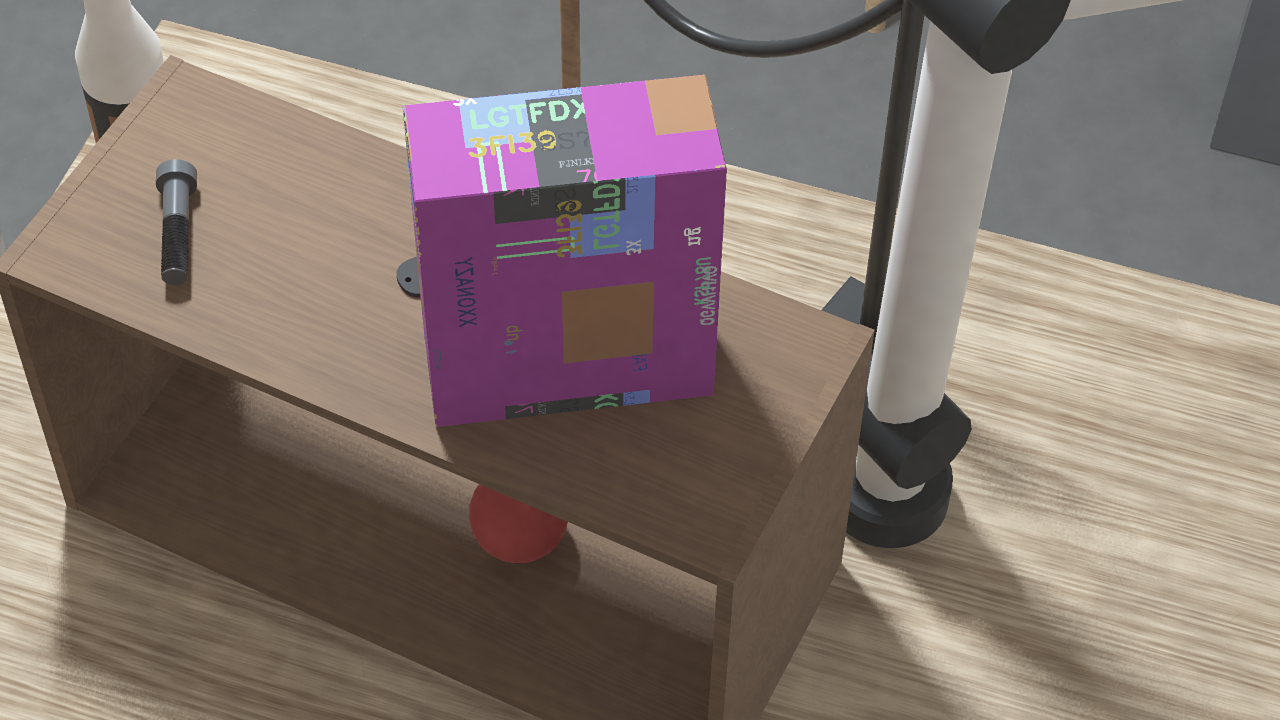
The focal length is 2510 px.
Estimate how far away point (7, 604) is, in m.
1.662
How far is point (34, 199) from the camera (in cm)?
303.7
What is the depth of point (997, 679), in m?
1.637
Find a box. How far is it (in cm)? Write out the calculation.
Location: (568, 247)
Opposite edges: (418, 266), (722, 235)
Apparent size = √((722 - 418)² + (266 - 235)²) = 306 px
Actual size ≈ 16.2 cm
Distance = focal length · actual size / apparent size = 2510 · 16.2 / 306 = 132.9 cm
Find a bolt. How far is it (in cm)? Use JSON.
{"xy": [175, 217], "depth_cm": 150.3}
